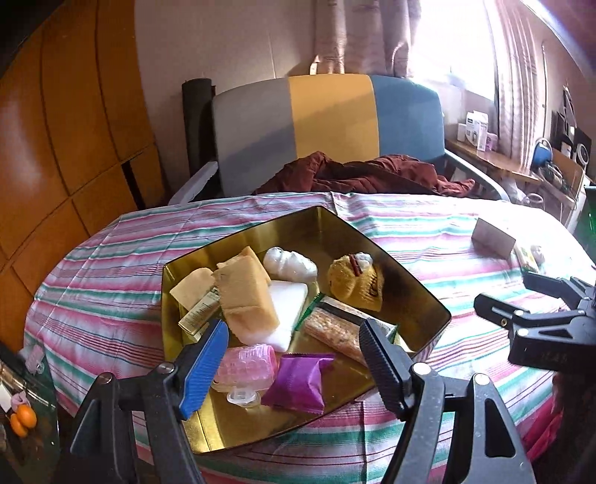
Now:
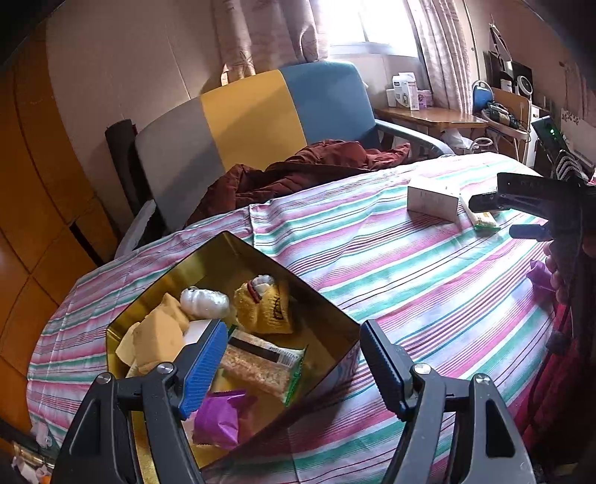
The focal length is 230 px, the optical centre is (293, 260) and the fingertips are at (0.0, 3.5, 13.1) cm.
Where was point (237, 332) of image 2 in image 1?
[330, 299]
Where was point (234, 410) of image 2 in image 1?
[320, 373]
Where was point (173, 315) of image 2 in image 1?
[260, 268]
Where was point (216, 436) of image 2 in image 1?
[300, 396]
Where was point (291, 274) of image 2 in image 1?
[391, 259]
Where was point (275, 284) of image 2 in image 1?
[373, 264]
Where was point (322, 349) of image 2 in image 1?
[400, 333]
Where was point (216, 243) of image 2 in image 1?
[306, 215]
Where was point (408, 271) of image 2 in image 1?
[469, 287]
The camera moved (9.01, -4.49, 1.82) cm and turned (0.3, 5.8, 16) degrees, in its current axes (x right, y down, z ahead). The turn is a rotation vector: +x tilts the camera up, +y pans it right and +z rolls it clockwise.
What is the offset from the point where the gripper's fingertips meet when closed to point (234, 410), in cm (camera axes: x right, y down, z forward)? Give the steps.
Same point in image 1: (320, 373)
Lens distortion: too large to triangulate
Depth ≈ 17.9 cm
Right of the camera ≈ -5.6 cm
Down from the camera ≈ 14.2 cm
Offset = (right, down, depth) - fingertips = (-5.6, 14.2, 17.9) - (0.0, 3.5, 13.1) = (-5.6, 10.7, 4.8) cm
Would closing now pinch that exact spot? no
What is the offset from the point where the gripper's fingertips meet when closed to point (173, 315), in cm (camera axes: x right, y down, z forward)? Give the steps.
Same point in image 1: (260, 268)
Lens distortion: too large to triangulate
Depth ≈ 26.9 cm
Right of the camera ≈ -15.8 cm
Down from the camera ≈ 7.3 cm
Offset = (right, down, depth) - fingertips = (-15.8, 7.3, 26.9) - (0.0, 3.5, 13.1) = (-15.8, 3.8, 13.8) cm
Would closing now pinch that exact spot? no
